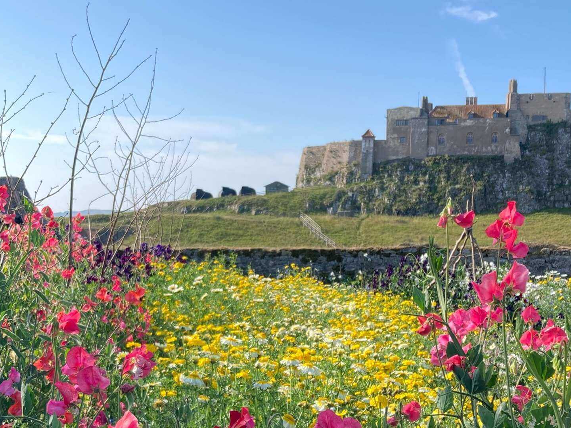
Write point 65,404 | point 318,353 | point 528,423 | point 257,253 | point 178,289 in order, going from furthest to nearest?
point 257,253, point 178,289, point 318,353, point 65,404, point 528,423

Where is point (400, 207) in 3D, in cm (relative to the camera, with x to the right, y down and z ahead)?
(1032, -62, 4850)

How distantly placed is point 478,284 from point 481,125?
55.6 metres

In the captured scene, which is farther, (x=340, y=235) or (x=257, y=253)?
(x=340, y=235)

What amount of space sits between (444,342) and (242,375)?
4.37 ft

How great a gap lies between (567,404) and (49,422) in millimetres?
1216

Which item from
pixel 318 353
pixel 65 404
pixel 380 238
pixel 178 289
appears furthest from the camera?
pixel 380 238

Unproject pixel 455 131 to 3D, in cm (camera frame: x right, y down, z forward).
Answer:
(1684, -813, 5353)

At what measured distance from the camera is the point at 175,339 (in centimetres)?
352

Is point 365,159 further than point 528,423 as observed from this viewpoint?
Yes

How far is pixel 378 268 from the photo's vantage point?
387 inches

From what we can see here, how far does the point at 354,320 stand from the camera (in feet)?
14.9

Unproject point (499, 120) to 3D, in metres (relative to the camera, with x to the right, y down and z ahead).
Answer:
(20.80, -9.07, 52.60)

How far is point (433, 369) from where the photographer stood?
97.3 inches

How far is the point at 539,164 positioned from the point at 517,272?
2210 inches

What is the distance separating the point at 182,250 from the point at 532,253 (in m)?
6.32

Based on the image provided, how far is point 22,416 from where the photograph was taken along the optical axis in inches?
47.2

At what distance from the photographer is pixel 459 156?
5299 cm

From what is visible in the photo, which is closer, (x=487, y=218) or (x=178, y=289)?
(x=178, y=289)

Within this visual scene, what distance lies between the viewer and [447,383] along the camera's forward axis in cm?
114

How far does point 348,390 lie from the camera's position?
8.74 feet

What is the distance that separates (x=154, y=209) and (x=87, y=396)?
3.53 metres

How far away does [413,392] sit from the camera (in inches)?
96.7
